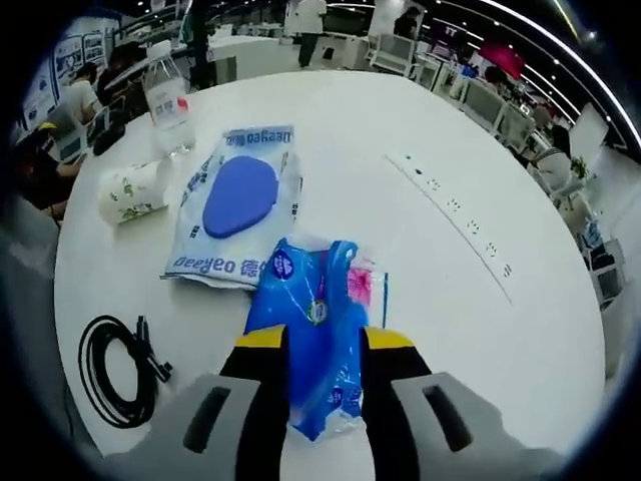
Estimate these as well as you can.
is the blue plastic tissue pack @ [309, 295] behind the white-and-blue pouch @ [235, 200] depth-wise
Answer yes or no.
No

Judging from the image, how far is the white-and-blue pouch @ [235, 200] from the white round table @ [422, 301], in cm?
I get 20.6 cm.

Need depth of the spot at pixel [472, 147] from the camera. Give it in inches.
15.8 in or so.

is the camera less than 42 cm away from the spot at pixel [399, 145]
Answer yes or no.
Yes

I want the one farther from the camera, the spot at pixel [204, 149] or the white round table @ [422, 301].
The spot at pixel [204, 149] is deeper.

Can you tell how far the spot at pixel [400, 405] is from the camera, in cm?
About 4.8 cm from the camera.

